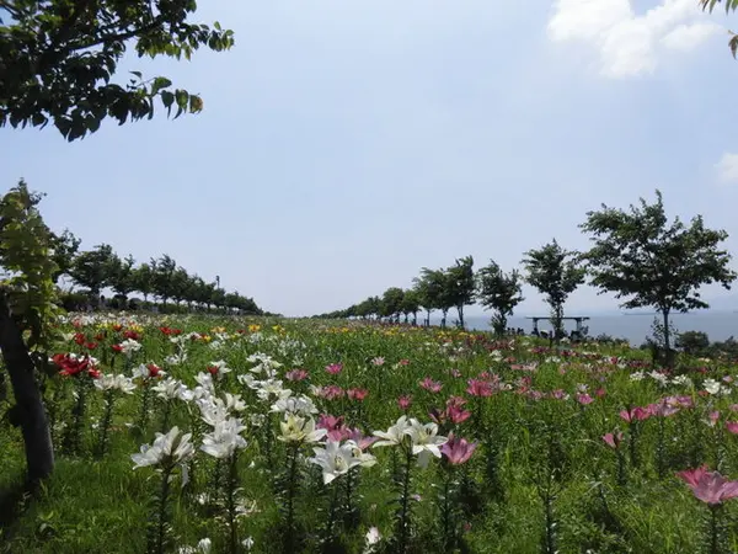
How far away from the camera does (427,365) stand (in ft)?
26.9

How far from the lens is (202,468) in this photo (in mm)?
3607

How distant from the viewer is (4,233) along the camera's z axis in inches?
110

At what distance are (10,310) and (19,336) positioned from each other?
17 centimetres

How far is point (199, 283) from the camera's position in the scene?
236ft

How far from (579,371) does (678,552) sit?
6.09 m

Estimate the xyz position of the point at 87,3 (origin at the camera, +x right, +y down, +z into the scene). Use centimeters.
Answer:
(-163, -159, 281)

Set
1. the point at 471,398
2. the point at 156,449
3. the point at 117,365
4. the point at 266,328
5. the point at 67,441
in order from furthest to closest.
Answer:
1. the point at 266,328
2. the point at 117,365
3. the point at 471,398
4. the point at 67,441
5. the point at 156,449

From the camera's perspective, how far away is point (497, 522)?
2992 mm

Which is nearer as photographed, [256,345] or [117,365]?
[117,365]

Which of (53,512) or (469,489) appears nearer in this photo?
(53,512)

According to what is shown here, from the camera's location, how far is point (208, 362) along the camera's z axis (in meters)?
7.73

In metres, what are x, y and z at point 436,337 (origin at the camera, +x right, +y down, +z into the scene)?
(2.10, 1.90, 15.10)

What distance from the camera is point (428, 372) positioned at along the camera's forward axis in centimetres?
736

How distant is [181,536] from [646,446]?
419cm

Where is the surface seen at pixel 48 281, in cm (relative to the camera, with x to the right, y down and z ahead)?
(-198, 3, 298)

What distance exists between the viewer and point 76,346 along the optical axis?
8070mm

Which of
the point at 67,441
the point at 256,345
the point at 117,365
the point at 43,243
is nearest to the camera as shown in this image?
the point at 43,243

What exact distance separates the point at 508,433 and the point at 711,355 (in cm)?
1809

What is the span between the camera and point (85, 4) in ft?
9.09

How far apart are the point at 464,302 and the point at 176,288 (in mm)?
39327

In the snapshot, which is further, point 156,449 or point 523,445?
point 523,445

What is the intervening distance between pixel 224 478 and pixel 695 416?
445 centimetres
